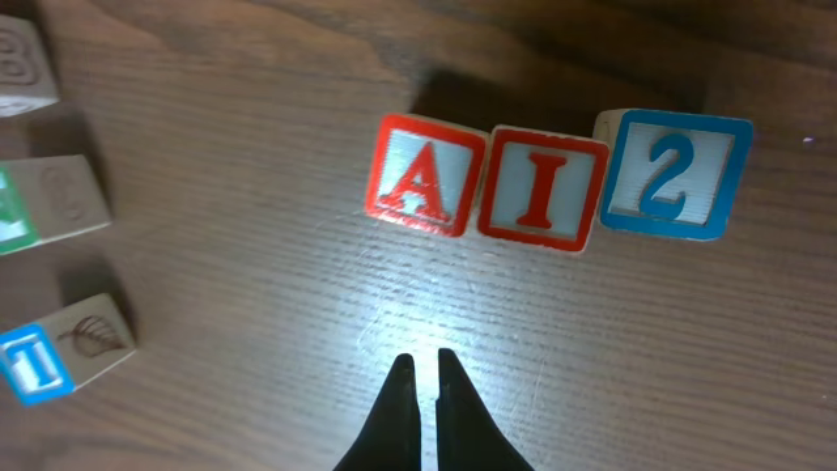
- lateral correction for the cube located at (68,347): left
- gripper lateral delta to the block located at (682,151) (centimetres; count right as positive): +6.4
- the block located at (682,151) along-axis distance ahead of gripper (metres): 0.029
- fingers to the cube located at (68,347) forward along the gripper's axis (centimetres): 5.8
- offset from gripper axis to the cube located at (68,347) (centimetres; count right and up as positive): [-13.6, -3.8]
